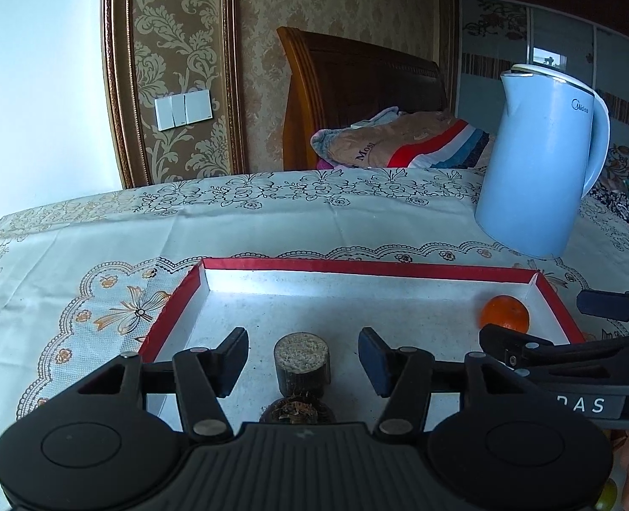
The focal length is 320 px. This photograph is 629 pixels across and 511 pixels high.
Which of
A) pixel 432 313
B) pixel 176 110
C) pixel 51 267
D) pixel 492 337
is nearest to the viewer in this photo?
pixel 492 337

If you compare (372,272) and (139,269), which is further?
(139,269)

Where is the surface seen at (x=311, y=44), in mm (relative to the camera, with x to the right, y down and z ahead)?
(-4, -797, 1012)

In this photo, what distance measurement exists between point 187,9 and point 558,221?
0.956m

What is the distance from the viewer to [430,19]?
192.1 centimetres

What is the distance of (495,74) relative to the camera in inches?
103.15

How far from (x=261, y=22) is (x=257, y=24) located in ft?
0.069

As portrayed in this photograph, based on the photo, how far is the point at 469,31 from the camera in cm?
254.7

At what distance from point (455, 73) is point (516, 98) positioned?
3.251 meters

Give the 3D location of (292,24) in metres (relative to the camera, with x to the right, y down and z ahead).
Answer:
(-0.077, -0.886, 0.980)

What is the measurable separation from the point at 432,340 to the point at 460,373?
15.1 centimetres

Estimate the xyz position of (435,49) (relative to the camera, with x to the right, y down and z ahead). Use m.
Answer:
(1.033, -1.735, 2.126)

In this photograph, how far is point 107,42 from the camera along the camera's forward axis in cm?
49.4

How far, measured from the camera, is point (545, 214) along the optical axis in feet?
1.029

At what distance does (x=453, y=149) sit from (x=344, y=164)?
0.618m

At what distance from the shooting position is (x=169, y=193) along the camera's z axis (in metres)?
0.476

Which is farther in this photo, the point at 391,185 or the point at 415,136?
the point at 415,136

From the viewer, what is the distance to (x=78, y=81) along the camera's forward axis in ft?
1.696

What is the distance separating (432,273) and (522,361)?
14.5 centimetres

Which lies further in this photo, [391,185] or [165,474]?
[391,185]

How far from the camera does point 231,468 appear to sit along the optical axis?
1.84 inches

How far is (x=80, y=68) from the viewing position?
501 mm

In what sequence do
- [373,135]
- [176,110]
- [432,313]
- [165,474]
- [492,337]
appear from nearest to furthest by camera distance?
[165,474] < [492,337] < [432,313] < [176,110] < [373,135]
